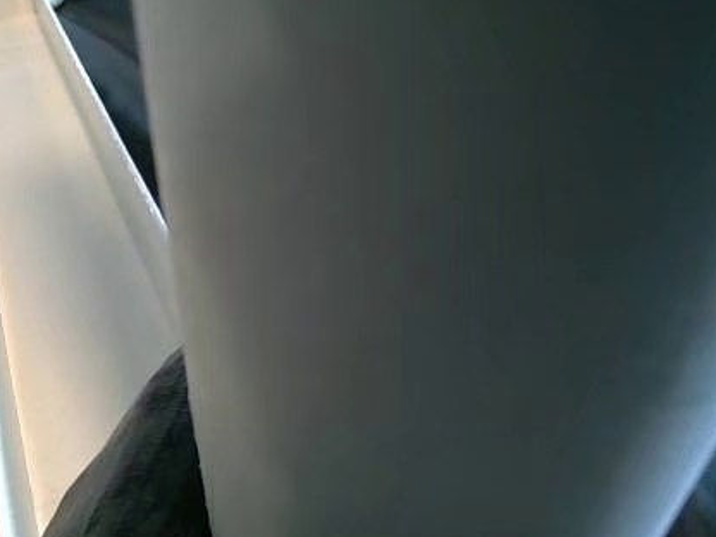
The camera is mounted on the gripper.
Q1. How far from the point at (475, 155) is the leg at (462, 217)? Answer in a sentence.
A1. Measured in 3D, the distance from the leg at (462, 217) to the point at (475, 155) is 4 mm.

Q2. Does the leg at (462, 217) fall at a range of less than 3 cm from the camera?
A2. no

